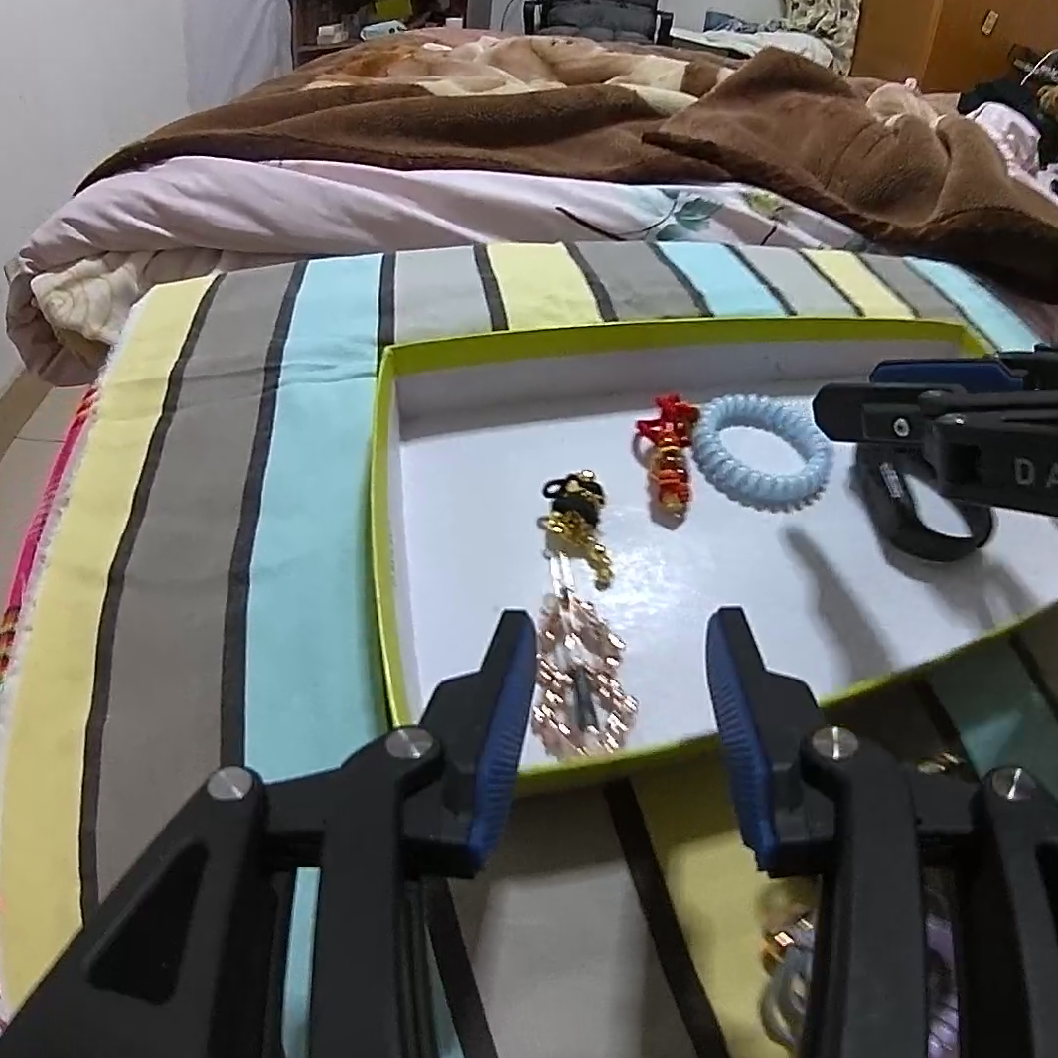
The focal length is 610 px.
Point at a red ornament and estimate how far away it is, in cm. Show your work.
Pixel: (668, 434)
Opposite edges: (658, 506), (669, 393)
Size in pixels = √((669 − 658)² + (506 − 393)²) = 114 px
Real size ≈ 4.1 cm
Depth = focal length × real size ÷ size in pixels = 610 × 4.1 ÷ 114 = 21.9 cm
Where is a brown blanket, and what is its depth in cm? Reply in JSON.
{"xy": [861, 151], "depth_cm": 57.7}
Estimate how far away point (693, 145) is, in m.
0.570
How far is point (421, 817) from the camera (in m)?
0.067
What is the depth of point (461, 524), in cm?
19.3
